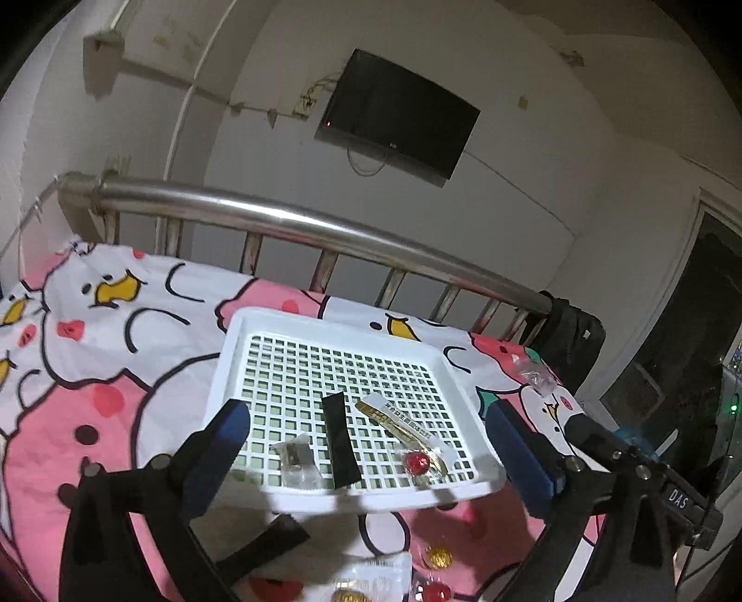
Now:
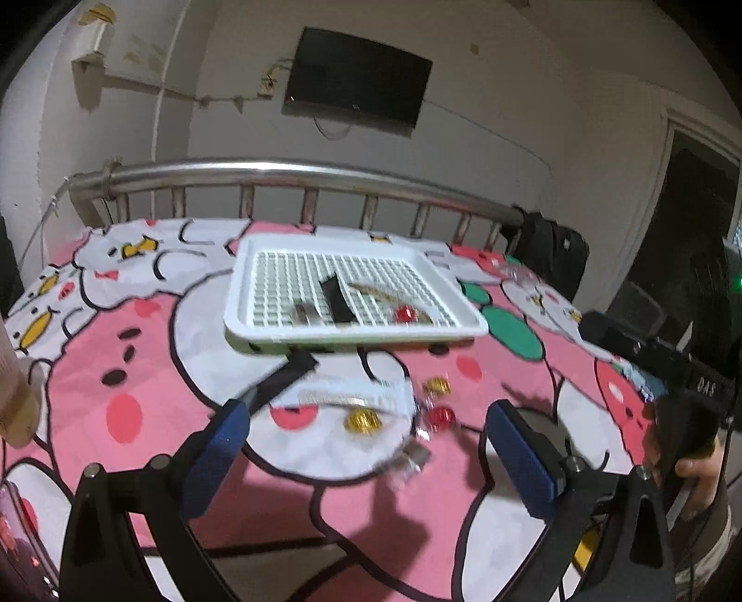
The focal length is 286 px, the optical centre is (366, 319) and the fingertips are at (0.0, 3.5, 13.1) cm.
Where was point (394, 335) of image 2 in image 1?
[403, 507]
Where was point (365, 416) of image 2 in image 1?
[355, 596]
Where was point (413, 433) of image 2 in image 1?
out of view
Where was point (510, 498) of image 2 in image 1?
out of view
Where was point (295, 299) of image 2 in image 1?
[288, 422]
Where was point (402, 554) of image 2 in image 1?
out of view
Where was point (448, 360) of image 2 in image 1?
[455, 514]
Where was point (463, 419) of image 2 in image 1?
[458, 590]
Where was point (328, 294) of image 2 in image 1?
[330, 421]
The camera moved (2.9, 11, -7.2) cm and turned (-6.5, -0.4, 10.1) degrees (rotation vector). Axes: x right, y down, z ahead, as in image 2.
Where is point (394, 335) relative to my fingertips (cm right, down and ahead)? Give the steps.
Match in image 1: (403, 507)
Lens distortion: too large to triangulate
Depth ≈ 29.0 cm
Right of the camera = (x - centre x) × depth / focal length = (394 - 366) × 29.0 / 286 = 2.8 cm
Down from the camera = (y - centre y) × depth / focal length = (335 - 319) × 29.0 / 286 = 1.6 cm
From the fingertips = (right, down, depth) - fingertips = (2.8, 1.6, 29.0) - (0.0, 3.5, 13.1) = (2.8, -1.9, 15.9) cm
Would closing now pinch that exact spot? no
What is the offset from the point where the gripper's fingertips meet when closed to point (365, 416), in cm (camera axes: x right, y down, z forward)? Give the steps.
Match in image 1: (355, 596)
Lens distortion: too large to triangulate
Depth ≈ 22.5 cm
Right of the camera ≈ -0.1 cm
Down from the camera ≈ 7.9 cm
From the fingertips = (right, down, depth) - fingertips = (-0.1, 7.9, 22.5) - (0.0, 3.5, 13.1) = (-0.1, 4.4, 9.4) cm
Would closing now pinch that exact spot? no
